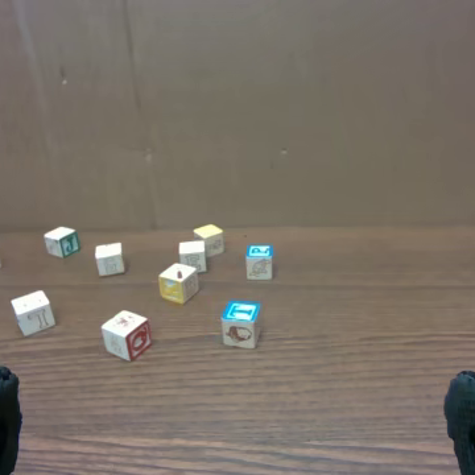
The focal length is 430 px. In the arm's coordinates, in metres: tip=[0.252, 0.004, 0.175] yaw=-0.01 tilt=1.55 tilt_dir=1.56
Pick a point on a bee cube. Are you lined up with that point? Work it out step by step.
Bee cube: at (239, 318)
Where the gripper would land if lowered straight down: below the image
Error right in the image ~ -0.012 m
Error up in the image ~ 0.245 m
Image right, in the arm's axes = (cos(yaw), sin(yaw)) = (cos(-0.01), sin(-0.01)) = (1.000, -0.010)
Image up, in the arm's axes = (-sin(yaw), cos(yaw)) = (0.010, 1.000)
Move = error right * image right + error up * image up = -0.012 * (1.000, -0.010) + 0.245 * (0.010, 1.000) = (-0.010, 0.245) m
New position = tip + move = (0.252, 0.004) + (-0.010, 0.245) = (0.242, 0.249) m
Distance to move = sqrt((-0.010)**2 + 0.245**2) = 0.245 m
Lined up (within 0.02 m)? 0.245 >= 0.02, so no
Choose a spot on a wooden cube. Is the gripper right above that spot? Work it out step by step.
Wooden cube: at (128, 337)
Where the gripper would land if lowered straight down: below the image
Error right in the image ~ -0.109 m
Error up in the image ~ 0.228 m
Image right, in the arm's axes = (cos(yaw), sin(yaw)) = (cos(-0.01), sin(-0.01)) = (1.000, -0.010)
Image up, in the arm's axes = (-sin(yaw), cos(yaw)) = (0.010, 1.000)
Move = error right * image right + error up * image up = -0.109 * (1.000, -0.010) + 0.228 * (0.010, 1.000) = (-0.107, 0.229) m
New position = tip + move = (0.252, 0.004) + (-0.107, 0.229) = (0.145, 0.233) m
Distance to move = sqrt((-0.107)**2 + 0.229**2) = 0.253 m
Lined up (within 0.02 m)? 0.253 >= 0.02, so no
